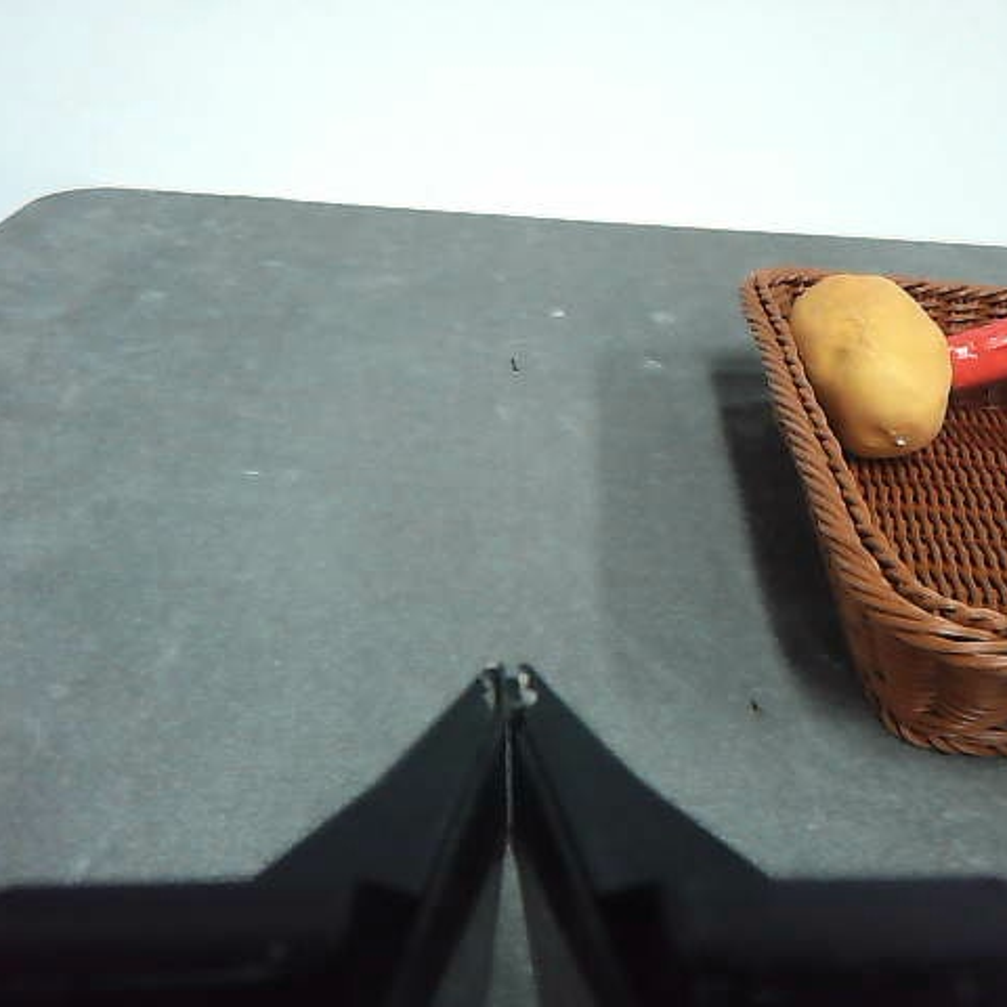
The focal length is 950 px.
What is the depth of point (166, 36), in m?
0.642
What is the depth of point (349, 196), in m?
0.694
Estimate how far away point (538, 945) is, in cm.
10.2
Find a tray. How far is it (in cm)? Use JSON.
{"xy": [993, 556], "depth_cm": 36.0}
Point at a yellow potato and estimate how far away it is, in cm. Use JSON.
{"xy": [873, 351], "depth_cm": 37.4}
